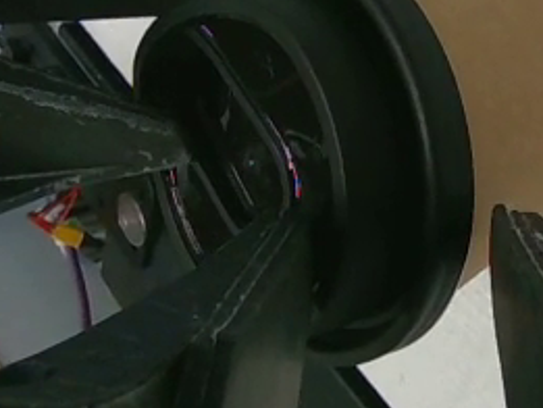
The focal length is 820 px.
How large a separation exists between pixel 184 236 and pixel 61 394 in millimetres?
122

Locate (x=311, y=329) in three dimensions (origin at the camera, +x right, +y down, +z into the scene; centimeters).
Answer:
(0.8, 2.2, 15.4)

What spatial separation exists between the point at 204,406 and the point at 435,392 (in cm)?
24.4

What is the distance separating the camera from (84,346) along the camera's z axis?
8.9 centimetres

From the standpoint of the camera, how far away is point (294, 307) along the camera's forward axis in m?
0.135

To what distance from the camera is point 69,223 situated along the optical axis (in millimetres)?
525

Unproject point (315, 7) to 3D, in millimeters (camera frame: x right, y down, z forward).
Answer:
(8, -35, 145)

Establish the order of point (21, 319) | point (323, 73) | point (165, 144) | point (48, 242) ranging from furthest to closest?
point (21, 319) → point (48, 242) → point (165, 144) → point (323, 73)

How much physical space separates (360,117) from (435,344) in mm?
182

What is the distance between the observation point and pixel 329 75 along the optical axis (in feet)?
0.449

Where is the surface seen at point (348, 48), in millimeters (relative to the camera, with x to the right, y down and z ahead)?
(13, -27, 141)

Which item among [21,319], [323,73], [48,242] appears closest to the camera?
[323,73]

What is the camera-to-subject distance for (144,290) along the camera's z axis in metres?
0.498

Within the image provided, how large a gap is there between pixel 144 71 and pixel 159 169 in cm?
2.1

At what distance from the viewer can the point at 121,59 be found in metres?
0.449

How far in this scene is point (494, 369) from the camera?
0.280 metres

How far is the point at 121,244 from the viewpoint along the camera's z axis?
49.7 centimetres

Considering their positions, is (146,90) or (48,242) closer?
(146,90)

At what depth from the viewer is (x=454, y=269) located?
0.145 meters

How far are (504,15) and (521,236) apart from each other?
0.058 metres

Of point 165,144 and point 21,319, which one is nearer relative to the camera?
point 165,144
